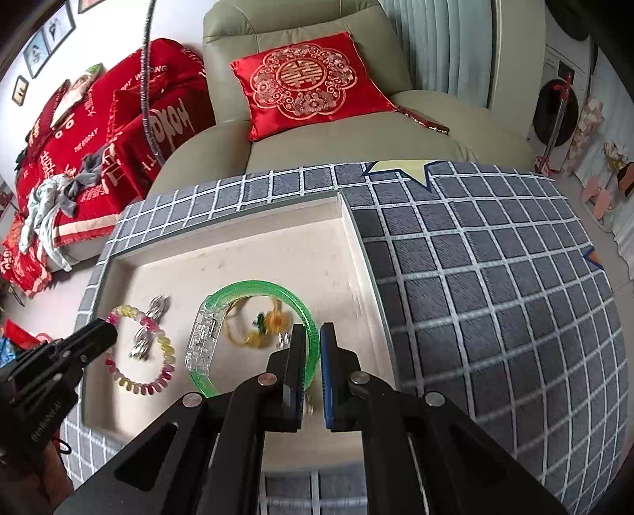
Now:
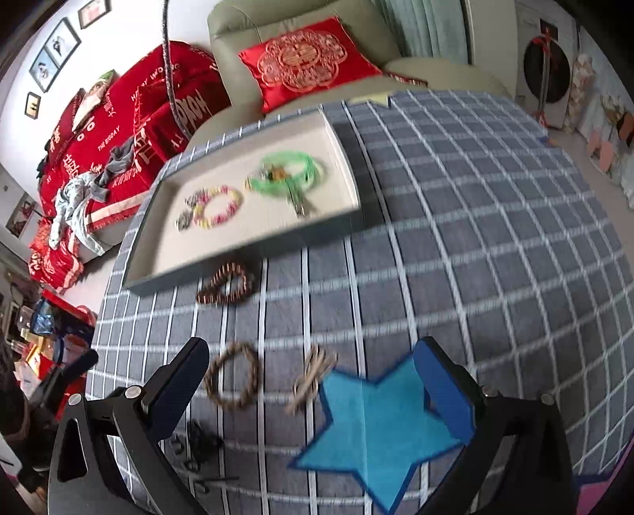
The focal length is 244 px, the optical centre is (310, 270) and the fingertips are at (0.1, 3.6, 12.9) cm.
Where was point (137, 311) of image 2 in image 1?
[90, 434]
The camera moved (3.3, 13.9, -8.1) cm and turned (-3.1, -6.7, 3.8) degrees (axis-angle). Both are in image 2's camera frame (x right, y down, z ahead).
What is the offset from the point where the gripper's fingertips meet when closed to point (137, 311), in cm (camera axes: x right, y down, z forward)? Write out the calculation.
Same point in image 1: (90, 434)
Lens distortion: too large to triangulate
Depth ≈ 25.8 cm
Right of the camera ≈ -22.7 cm
Down from the camera ≈ 5.4 cm
Offset = (right, down, depth) − fingertips = (-22.7, 5.4, 25.8) − (0.1, 3.6, 12.9) = (-22.8, 1.8, 12.9) cm
If I closed now, would that point be between the fingertips? no
